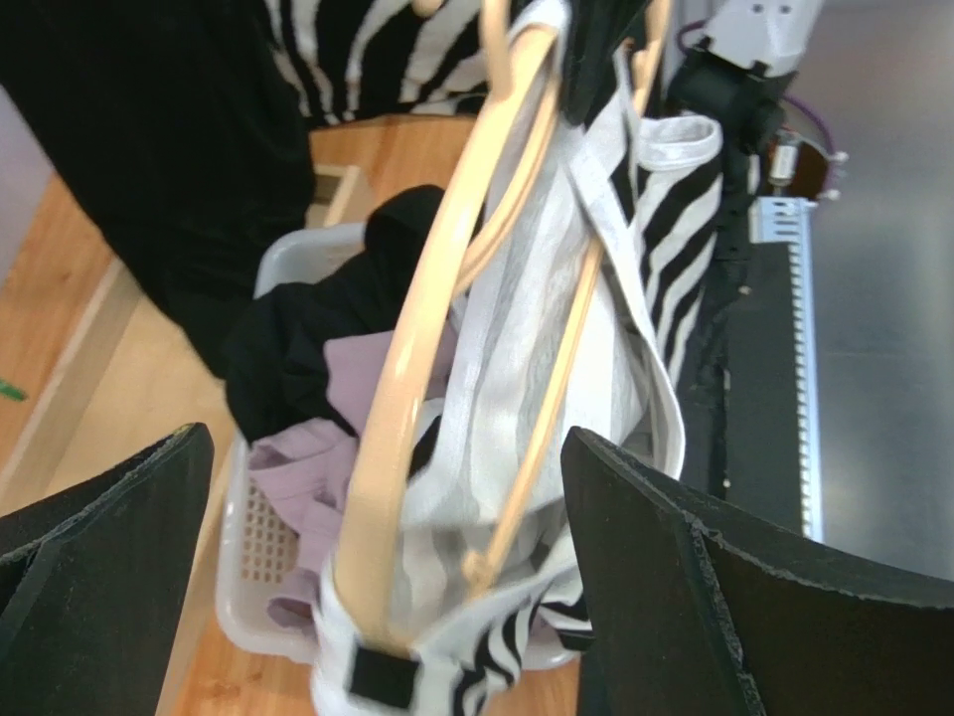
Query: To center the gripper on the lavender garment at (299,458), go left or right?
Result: left
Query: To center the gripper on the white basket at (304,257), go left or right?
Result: left
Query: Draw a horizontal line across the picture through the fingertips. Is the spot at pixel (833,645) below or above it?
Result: below
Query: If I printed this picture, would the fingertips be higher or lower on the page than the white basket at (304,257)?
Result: lower
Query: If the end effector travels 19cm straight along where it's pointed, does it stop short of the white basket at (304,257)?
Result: yes
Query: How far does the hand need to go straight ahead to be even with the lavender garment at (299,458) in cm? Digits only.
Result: 17.8
